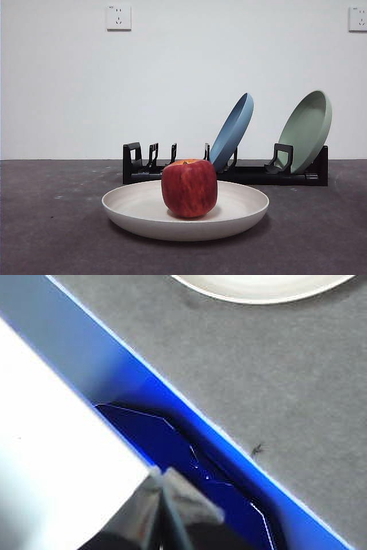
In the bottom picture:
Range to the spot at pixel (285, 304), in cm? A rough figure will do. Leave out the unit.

35

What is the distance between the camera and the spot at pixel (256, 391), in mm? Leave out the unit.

343

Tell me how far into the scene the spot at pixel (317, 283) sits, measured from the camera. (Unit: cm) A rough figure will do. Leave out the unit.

33

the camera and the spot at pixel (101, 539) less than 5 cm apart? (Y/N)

N

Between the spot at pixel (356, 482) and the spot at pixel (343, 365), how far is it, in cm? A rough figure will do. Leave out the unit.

8

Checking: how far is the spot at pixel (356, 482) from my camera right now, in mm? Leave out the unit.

320

